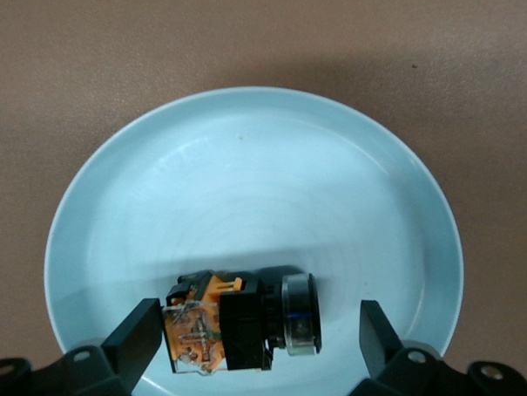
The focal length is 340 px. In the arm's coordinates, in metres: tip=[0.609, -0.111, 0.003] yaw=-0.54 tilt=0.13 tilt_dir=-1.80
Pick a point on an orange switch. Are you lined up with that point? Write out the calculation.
Orange switch: pixel (228, 325)
Where the gripper would land: (260, 318)
Gap right in the picture ≈ -0.013 m
Gap up in the picture ≈ 0.011 m (measured parallel to the ground, though from here the point appears below the landing spot)
Picture right, in the arm's axes = (cos(yaw), sin(yaw)) = (cos(-0.54), sin(-0.54)) = (0.858, -0.514)
Picture up, in the arm's axes = (-sin(yaw), cos(yaw)) = (0.514, 0.858)
Move = gap right × picture right + gap up × picture up = -0.013 × (0.858, -0.514) + 0.011 × (0.514, 0.858) = (-0.005, 0.016) m
Goal = tip + move = (0.609, -0.111) + (-0.005, 0.016) = (0.604, -0.095) m
Distance to move = √((-0.005)² + 0.016²) = 0.017 m
Lined up (within 0.02 m)? 0.017 < 0.02, so yes
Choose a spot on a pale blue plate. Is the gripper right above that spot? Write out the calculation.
Pale blue plate: pixel (261, 168)
Where the gripper would land: (260, 318)
Gap right in the picture ≈ 0.003 m
Gap up in the picture ≈ 0.073 m
Picture right, in the arm's axes = (cos(yaw), sin(yaw)) = (cos(-0.54), sin(-0.54)) = (0.858, -0.514)
Picture up, in the arm's axes = (-sin(yaw), cos(yaw)) = (0.514, 0.858)
Move = gap right × picture right + gap up × picture up = 0.003 × (0.858, -0.514) + 0.073 × (0.514, 0.858) = (0.040, 0.061) m
Goal = tip + move = (0.609, -0.111) + (0.040, 0.061) = (0.649, -0.050) m
Distance to move = √(0.040² + 0.061²) = 0.073 m
Lined up (within 0.02 m)? 0.073 ≥ 0.02, so no
